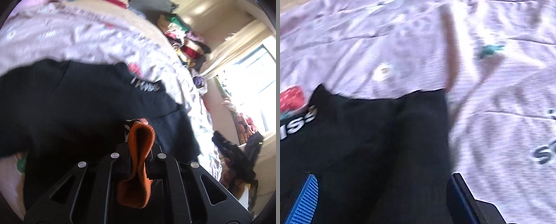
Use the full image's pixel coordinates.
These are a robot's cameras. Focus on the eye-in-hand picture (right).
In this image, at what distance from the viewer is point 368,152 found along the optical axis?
0.781 ft

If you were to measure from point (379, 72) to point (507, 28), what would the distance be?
0.592 ft

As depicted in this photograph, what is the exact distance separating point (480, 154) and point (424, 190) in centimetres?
5.8

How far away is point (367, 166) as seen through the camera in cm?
22.8

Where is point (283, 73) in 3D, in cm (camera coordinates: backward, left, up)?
(-40.2, 22.6, 6.6)

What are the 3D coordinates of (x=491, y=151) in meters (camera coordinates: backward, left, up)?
(-0.218, -0.063, -0.033)

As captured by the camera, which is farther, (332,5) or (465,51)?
(332,5)

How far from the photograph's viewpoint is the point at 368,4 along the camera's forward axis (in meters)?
0.487

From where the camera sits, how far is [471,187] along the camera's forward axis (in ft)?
0.658

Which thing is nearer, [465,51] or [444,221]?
[444,221]

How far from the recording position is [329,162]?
242 mm

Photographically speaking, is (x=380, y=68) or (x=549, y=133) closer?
(x=549, y=133)

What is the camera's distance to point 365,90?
12.42 inches

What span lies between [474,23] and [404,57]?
4.39 inches

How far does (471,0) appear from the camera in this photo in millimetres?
400

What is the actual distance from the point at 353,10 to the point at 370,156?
1.198ft

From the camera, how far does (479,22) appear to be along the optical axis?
1.166ft

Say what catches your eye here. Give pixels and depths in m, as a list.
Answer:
- pink strawberry bedspread (513, 38): 0.308 m
- black garment (340, 157): 0.242 m
